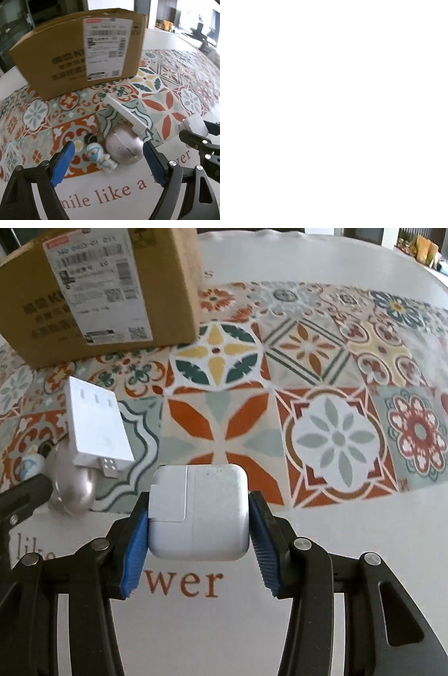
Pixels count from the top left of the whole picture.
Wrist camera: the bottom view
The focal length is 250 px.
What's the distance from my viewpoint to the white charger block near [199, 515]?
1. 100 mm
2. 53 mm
1. 100 mm
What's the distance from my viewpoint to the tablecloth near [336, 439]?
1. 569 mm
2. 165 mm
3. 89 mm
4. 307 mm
2. 165 mm
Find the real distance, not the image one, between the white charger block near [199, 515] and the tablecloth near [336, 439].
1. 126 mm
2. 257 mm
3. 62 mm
1. 126 mm
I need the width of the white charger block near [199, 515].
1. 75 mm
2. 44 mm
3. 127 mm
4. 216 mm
2. 44 mm
